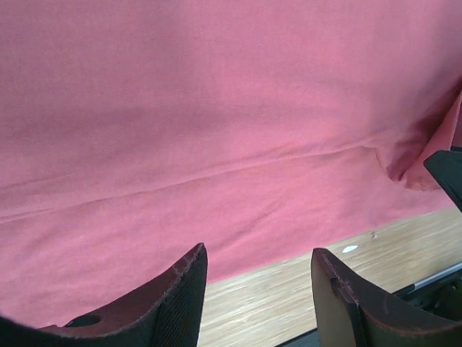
Along the gripper's axis, how far is the cloth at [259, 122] ahead of the jaws in centimeters?
Around 11.0 cm.

Sideways distance, fingertips to the cloth in centimeters?
0.2 cm to the left.

